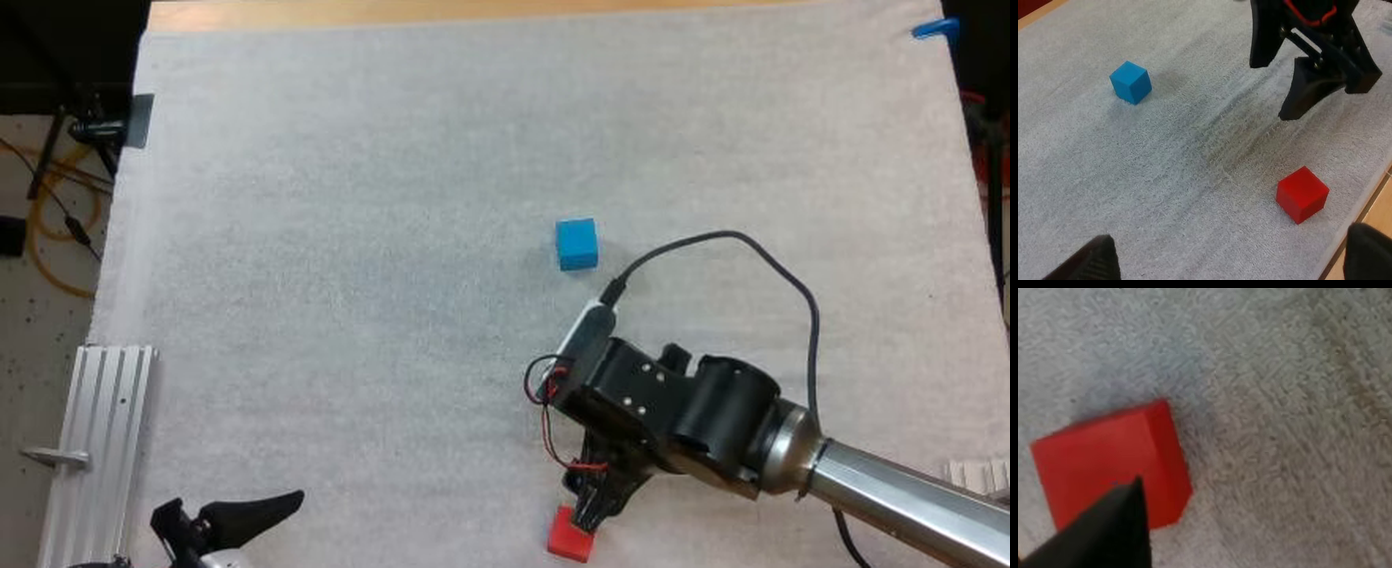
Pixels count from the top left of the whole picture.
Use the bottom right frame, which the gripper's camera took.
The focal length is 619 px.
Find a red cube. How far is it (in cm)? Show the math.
Position in the image: (1113, 465)
Edge pixels: (1046, 496), (1184, 455)
Size in the image = √((1184 − 1046)² + (496 − 455)²) = 144 px
Actual size ≈ 5.2 cm
Depth = focal length × actual size ÷ size in the image = 619 × 5.2 ÷ 144 = 22.4 cm
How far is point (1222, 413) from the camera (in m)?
0.245
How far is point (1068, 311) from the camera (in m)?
0.242
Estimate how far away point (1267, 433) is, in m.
0.245
